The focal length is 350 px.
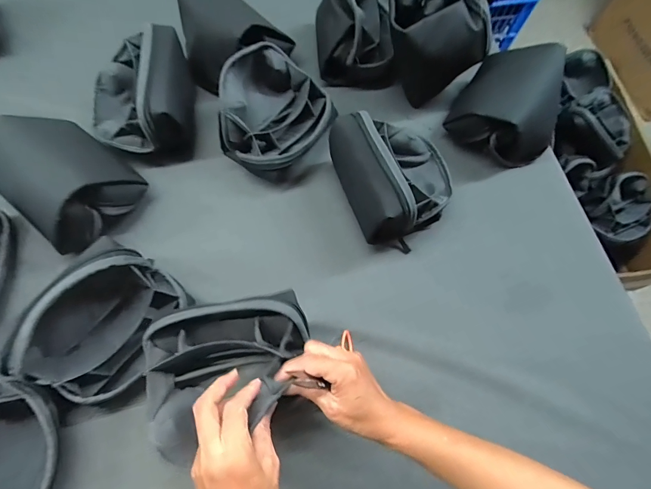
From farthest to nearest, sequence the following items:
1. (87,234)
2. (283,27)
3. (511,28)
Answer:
(511,28)
(283,27)
(87,234)

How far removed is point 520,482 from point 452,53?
54.6 centimetres

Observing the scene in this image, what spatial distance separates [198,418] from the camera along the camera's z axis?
0.288m

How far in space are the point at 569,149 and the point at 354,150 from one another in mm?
866

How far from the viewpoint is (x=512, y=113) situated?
503mm

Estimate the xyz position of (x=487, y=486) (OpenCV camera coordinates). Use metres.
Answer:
(0.142, 0.212, 0.305)

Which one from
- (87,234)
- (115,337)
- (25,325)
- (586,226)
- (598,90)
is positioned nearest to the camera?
(25,325)

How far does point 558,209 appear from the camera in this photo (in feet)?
1.603

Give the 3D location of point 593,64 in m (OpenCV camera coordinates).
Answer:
(0.835, -0.560, 1.088)

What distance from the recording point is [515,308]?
565 millimetres

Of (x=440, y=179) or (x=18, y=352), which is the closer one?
(x=18, y=352)

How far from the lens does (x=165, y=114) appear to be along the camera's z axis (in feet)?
1.537

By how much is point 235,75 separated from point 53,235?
12.62 inches

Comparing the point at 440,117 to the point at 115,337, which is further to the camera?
the point at 440,117

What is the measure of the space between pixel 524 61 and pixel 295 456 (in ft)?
2.181

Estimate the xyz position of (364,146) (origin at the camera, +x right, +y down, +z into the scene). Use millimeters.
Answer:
(49, -123, 442)

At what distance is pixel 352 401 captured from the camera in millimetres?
319

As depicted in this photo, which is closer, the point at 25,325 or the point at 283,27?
the point at 25,325

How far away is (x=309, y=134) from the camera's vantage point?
1.693 feet

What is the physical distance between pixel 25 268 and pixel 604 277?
0.819 meters

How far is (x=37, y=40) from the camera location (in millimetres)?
673

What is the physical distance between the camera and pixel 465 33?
50.9 centimetres

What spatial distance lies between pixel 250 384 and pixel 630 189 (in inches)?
41.16
